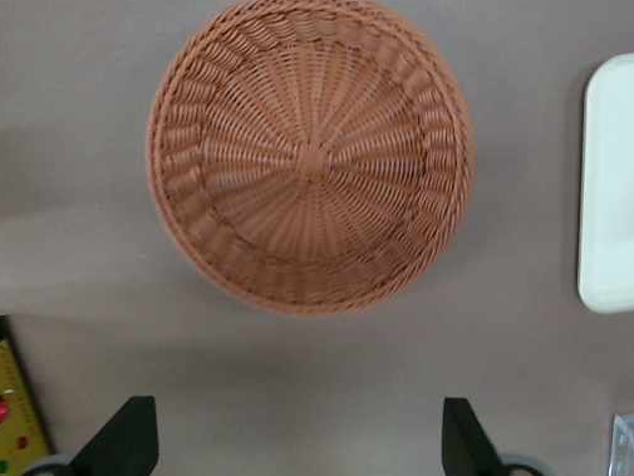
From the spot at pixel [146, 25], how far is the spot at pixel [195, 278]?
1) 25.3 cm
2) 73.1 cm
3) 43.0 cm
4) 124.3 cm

1

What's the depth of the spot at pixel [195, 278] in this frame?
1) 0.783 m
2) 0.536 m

2

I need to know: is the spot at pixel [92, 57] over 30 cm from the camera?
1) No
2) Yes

2

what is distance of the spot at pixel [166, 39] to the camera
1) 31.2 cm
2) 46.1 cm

2

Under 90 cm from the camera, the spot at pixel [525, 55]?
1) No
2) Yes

2

